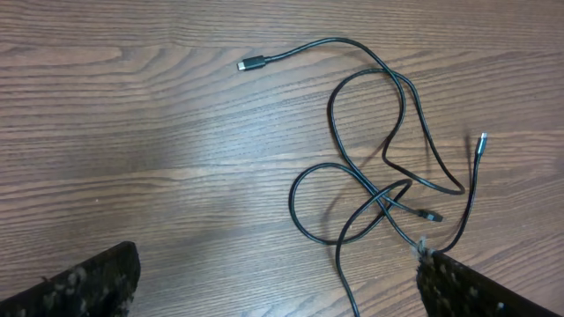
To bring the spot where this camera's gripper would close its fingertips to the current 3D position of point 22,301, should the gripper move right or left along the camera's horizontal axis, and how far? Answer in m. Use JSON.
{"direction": "left", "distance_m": 0.051}

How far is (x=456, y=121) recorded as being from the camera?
1.286ft

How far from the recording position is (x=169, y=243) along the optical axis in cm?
28.6

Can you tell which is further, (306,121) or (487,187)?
(487,187)

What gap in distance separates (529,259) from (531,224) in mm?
51

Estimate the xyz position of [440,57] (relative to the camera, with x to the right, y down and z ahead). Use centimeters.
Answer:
(21.4, -13.8, 38.7)

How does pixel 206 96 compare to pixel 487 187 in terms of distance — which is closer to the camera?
pixel 206 96

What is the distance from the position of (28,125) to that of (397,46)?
411 millimetres

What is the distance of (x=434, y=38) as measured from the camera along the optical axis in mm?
384

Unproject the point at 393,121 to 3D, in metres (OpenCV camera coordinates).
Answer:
(0.140, -0.048, 0.363)

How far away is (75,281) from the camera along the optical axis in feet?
0.219

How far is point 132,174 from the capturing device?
278mm

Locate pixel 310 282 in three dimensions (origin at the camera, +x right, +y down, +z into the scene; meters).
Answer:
(0.032, 0.141, 0.328)

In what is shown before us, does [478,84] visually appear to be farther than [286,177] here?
Yes

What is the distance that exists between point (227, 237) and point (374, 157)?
0.653 feet

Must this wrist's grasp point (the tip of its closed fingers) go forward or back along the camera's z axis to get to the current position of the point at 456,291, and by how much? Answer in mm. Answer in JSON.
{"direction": "back", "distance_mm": 20}

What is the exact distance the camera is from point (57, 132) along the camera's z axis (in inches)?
10.30

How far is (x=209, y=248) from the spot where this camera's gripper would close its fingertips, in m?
0.223

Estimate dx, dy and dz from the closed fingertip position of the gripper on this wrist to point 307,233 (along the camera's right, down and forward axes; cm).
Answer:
(2.9, 5.1, 22.9)

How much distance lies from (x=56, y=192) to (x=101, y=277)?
0.799ft

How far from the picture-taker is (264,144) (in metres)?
0.316

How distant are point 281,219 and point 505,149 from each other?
0.352 m

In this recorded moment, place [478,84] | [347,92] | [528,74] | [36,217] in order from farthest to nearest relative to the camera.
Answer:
[528,74] > [478,84] > [347,92] > [36,217]

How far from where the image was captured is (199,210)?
295mm

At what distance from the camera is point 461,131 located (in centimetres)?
39.3

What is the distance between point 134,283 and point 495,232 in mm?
478

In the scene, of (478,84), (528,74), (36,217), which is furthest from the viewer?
(528,74)
